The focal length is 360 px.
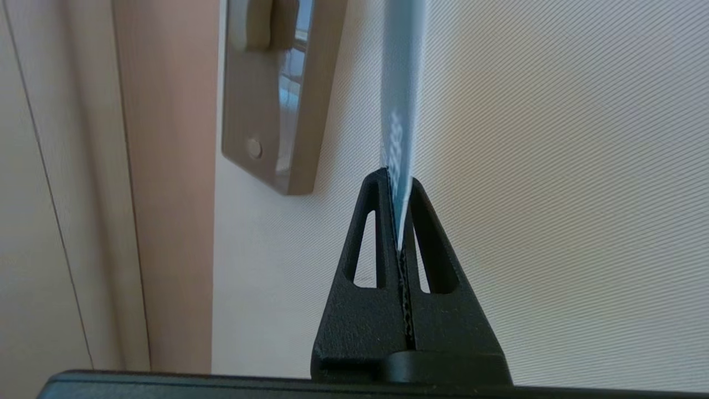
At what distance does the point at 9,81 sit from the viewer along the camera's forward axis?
0.40 meters

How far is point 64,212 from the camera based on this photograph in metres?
0.50

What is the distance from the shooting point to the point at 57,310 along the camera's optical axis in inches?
21.78

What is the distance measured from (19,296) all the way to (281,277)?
1.635 feet

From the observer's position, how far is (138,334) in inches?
27.50

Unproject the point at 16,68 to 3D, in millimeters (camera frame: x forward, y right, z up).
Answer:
(403, -388, 151)

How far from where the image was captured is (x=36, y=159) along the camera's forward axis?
452 mm

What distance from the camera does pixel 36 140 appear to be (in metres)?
0.44

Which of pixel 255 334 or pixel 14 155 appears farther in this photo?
pixel 14 155

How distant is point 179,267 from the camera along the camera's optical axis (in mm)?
525

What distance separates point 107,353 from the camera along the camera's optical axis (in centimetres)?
65.2

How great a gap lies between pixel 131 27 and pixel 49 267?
0.37 m

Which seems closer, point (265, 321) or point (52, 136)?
point (265, 321)

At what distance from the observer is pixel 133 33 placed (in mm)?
437

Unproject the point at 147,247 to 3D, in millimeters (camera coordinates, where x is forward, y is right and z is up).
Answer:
(591, -350, -79)

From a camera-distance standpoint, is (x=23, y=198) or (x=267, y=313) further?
(x=23, y=198)

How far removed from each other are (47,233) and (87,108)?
18.7 centimetres

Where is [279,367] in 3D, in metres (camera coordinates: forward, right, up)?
(0.293, -0.064, -0.137)

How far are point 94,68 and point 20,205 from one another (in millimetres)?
202

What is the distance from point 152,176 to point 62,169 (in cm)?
11.1

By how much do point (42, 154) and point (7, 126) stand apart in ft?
0.16
